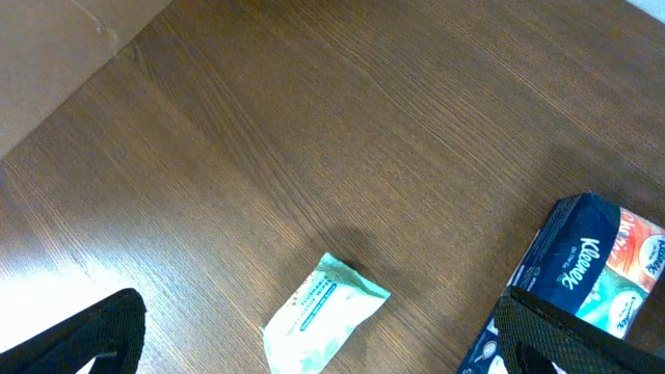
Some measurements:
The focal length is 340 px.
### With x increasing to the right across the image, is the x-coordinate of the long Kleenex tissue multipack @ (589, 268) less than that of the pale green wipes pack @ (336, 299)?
no

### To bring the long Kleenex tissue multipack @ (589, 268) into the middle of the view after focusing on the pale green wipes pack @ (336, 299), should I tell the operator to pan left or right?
right

